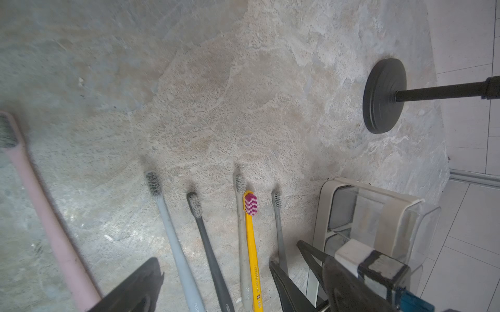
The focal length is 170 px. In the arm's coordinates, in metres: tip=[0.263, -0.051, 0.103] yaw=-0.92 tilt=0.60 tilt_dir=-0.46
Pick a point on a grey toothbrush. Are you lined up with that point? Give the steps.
Grey toothbrush: at (193, 200)
Where the gripper would land, going straight down: (199, 207)
Offset right in the image ≈ -0.005 m
Offset up in the image ≈ 0.006 m
Image right, in the arm's axes = (cos(yaw), sin(yaw)) = (cos(-0.92), sin(-0.92)) = (0.606, -0.796)
Image up, in the arm's axes = (-sin(yaw), cos(yaw)) = (0.796, 0.606)
Move = offset right × image right + offset up × image up = -0.005 × (0.606, -0.796) + 0.006 × (0.796, 0.606) = (0.002, 0.008) m
Goal = tip + move = (0.263, -0.051) + (0.002, 0.008) = (0.265, -0.043) m
Distance to move = √(0.002² + 0.008²) = 0.008 m
Lined up (within 0.02 m)? 0.008 < 0.02, so yes
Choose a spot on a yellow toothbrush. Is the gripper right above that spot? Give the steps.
Yellow toothbrush: at (249, 197)
Where the gripper would land, going straight down: (199, 207)
Offset right in the image ≈ 0.054 m
Offset up in the image ≈ -0.003 m
Image right, in the arm's axes = (cos(yaw), sin(yaw)) = (cos(-0.92), sin(-0.92)) = (0.606, -0.796)
Image up, in the arm's axes = (-sin(yaw), cos(yaw)) = (0.796, 0.606)
Move = offset right × image right + offset up × image up = 0.054 × (0.606, -0.796) + (-0.003) × (0.796, 0.606) = (0.030, -0.045) m
Goal = tip + move = (0.263, -0.051) + (0.030, -0.045) = (0.293, -0.096) m
Distance to move = √(0.030² + (-0.045)²) = 0.054 m
Lined up (within 0.02 m)? 0.054 ≥ 0.02, so no
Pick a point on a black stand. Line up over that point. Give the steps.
Black stand: at (386, 95)
Where the gripper would land, going straight down: (199, 207)
Offset right in the image ≈ 0.305 m
Offset up in the image ≈ 0.108 m
Image right, in the arm's axes = (cos(yaw), sin(yaw)) = (cos(-0.92), sin(-0.92)) = (0.606, -0.796)
Image up, in the arm's axes = (-sin(yaw), cos(yaw)) = (0.796, 0.606)
Move = offset right × image right + offset up × image up = 0.305 × (0.606, -0.796) + 0.108 × (0.796, 0.606) = (0.271, -0.177) m
Goal = tip + move = (0.263, -0.051) + (0.271, -0.177) = (0.534, -0.228) m
Distance to move = √(0.271² + (-0.177)²) = 0.324 m
Lined up to begin with (within 0.02 m)? 0.324 ≥ 0.02, so no
